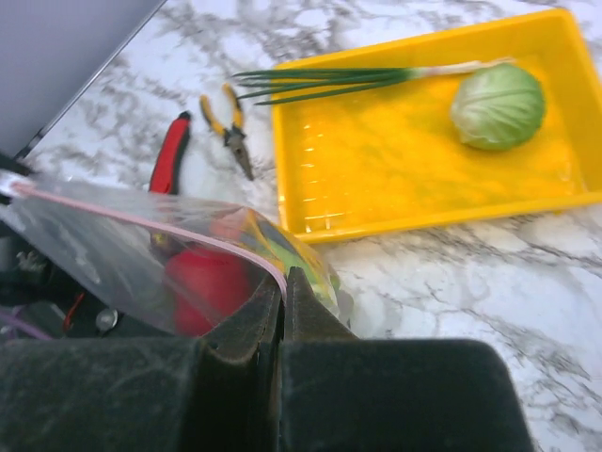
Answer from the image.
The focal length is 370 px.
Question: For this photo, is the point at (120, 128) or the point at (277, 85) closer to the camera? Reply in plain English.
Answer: The point at (277, 85) is closer to the camera.

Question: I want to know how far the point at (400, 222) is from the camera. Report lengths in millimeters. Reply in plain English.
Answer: Approximately 399 mm.

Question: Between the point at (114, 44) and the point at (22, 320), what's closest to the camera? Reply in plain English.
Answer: Should be the point at (22, 320).

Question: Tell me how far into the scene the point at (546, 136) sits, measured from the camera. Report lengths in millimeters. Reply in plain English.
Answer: It's about 454 mm away.

